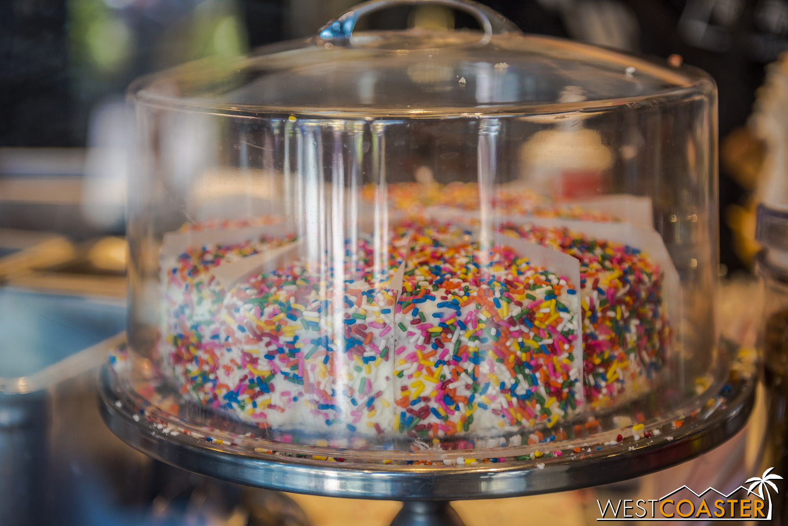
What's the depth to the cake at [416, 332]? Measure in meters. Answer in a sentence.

The depth is 0.488 m.

